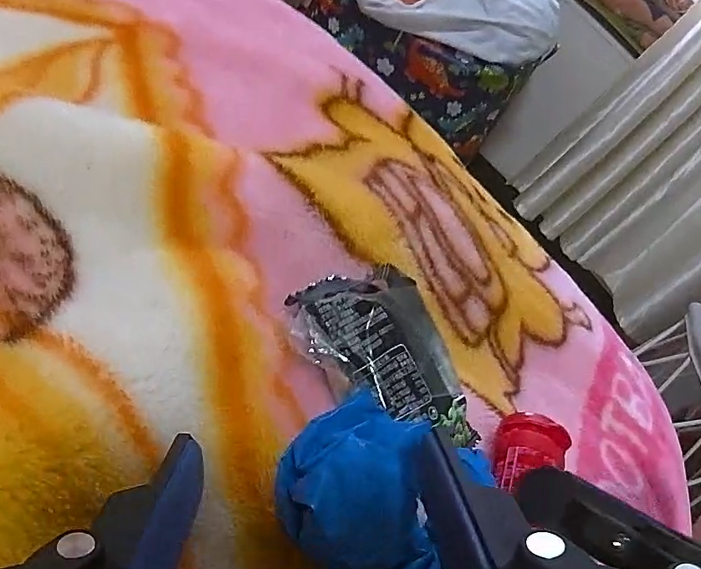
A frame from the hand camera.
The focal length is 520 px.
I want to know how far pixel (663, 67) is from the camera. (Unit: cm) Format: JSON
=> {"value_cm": 97.3}
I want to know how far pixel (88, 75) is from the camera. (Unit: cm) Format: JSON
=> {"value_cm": 19.2}
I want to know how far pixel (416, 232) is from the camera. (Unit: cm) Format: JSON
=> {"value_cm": 22.7}
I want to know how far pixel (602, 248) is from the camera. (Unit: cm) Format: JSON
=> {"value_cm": 132.0}
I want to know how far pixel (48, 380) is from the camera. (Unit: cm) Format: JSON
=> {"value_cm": 10.2}
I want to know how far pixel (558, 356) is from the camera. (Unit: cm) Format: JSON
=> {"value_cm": 27.1}
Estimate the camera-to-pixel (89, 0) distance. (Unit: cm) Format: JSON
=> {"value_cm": 22.4}
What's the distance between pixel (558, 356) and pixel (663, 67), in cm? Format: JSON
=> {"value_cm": 109.4}
